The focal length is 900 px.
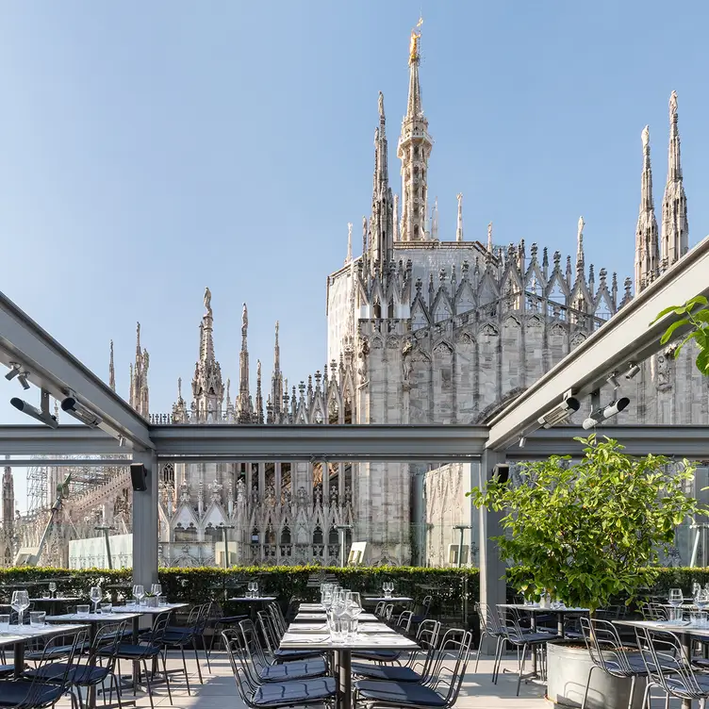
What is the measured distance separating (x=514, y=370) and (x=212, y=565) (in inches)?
382

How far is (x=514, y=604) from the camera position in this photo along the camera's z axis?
1051 centimetres

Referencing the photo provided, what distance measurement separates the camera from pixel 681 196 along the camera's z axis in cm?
2073

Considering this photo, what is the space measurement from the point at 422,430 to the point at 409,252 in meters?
26.4

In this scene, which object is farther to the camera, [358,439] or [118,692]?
[358,439]

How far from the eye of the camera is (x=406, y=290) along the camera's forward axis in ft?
68.6

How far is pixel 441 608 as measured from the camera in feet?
40.4

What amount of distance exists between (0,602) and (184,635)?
5.19m

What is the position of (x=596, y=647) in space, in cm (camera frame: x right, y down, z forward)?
(187, 226, 692)

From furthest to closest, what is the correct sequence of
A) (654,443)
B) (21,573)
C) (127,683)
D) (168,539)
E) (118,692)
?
(168,539)
(21,573)
(654,443)
(127,683)
(118,692)

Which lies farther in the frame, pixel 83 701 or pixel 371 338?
pixel 371 338

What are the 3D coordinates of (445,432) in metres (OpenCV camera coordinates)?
(1.14, 0.98, 11.27)

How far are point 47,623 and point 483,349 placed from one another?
15040 millimetres

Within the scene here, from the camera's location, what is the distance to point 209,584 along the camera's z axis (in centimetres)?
1245

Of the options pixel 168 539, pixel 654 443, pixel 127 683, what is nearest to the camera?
pixel 127 683

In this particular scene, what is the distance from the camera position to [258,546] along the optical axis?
1959 cm

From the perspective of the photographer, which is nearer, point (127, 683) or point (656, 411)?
point (127, 683)

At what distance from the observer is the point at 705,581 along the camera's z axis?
12367 millimetres

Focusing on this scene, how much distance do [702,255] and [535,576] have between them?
298 centimetres

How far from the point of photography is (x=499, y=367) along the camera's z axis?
21.3 meters

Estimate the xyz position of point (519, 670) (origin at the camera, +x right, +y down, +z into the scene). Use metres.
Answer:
(1.70, 3.25, 9.21)

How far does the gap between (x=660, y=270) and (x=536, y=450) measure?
11.4 m

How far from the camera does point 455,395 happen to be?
821 inches
